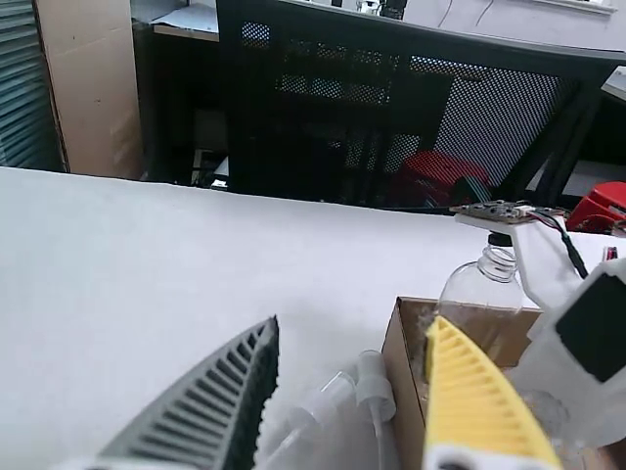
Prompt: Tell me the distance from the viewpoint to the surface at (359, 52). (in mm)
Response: 660 millimetres

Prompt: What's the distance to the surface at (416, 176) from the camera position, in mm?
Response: 799 millimetres

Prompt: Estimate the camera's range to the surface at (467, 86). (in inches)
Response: 26.9 inches

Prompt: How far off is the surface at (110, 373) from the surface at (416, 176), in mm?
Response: 618 millimetres

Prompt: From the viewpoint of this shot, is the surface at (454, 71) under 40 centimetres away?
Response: nope

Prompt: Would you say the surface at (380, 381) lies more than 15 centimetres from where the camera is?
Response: yep

